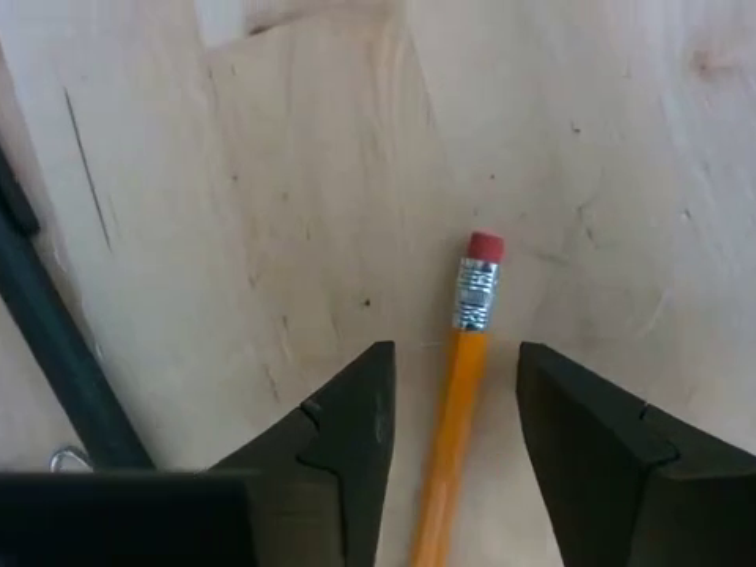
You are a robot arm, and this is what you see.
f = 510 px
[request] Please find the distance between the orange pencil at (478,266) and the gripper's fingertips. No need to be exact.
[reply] 1 inch
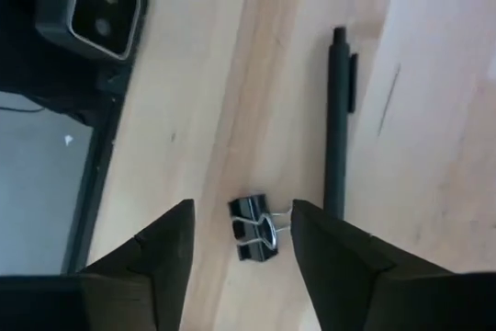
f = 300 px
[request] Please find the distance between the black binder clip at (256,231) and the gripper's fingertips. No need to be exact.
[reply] 2 inches
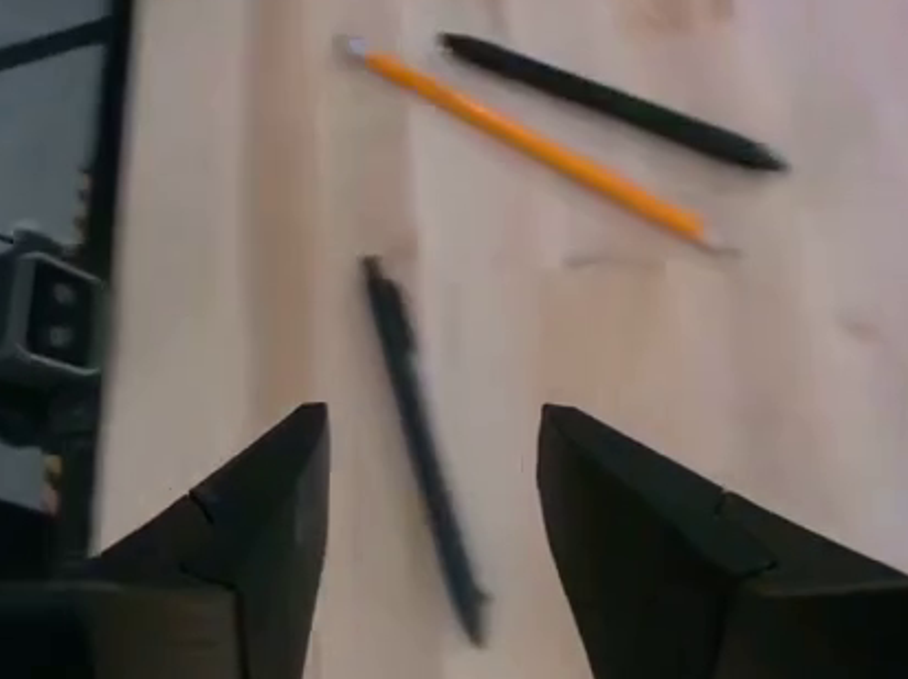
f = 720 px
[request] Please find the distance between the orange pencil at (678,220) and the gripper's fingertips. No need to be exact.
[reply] 7 inches
